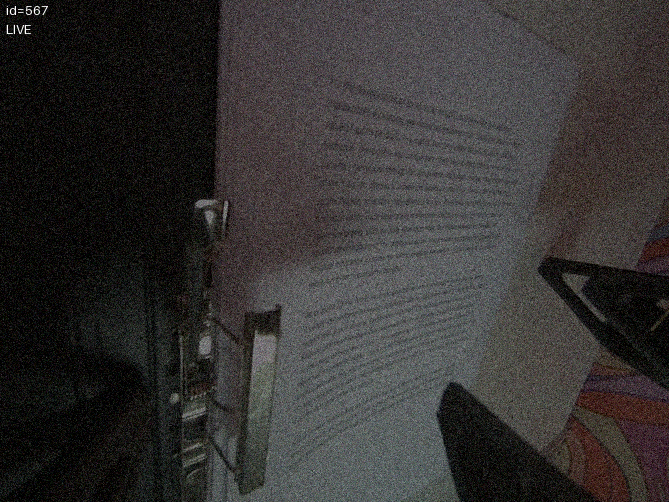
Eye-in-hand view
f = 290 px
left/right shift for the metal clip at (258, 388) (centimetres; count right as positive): -1.2
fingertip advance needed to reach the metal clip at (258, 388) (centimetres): 0.9
